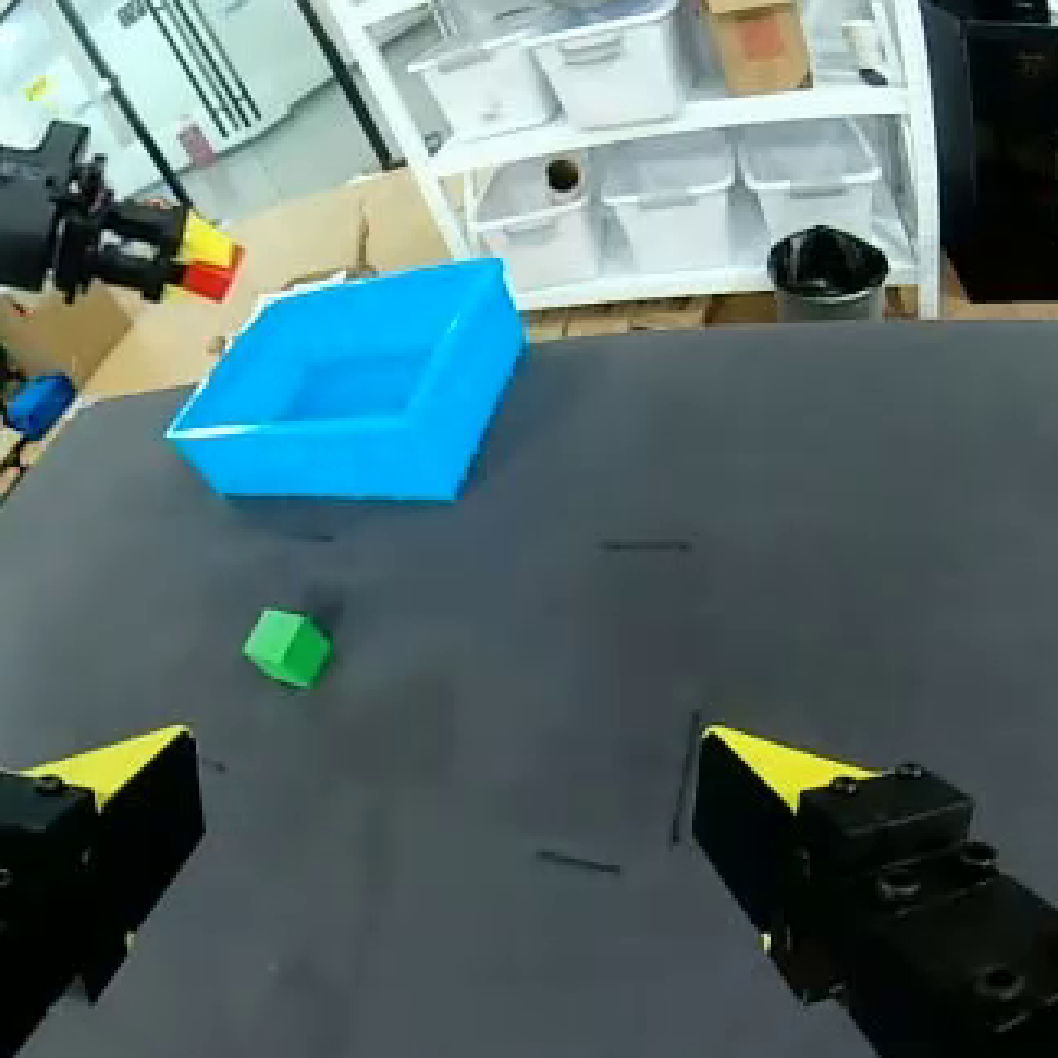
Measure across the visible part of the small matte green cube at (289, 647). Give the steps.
Actual size ≈ 4.3 cm
Edge pixels: (255, 630), (325, 665)
Size in pixels = √((325 - 255)² + (665 - 630)²) = 78 px
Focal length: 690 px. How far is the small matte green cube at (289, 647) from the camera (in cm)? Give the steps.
Depth = focal length · actual size / size in pixels = 690 · 4.3 / 78 = 38.0 cm
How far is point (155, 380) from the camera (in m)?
2.65
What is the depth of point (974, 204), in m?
1.14
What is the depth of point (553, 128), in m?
1.31
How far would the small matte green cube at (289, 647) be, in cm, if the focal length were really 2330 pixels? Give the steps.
Depth = focal length · actual size / size in pixels = 2330 · 4.3 / 78 = 128.4 cm
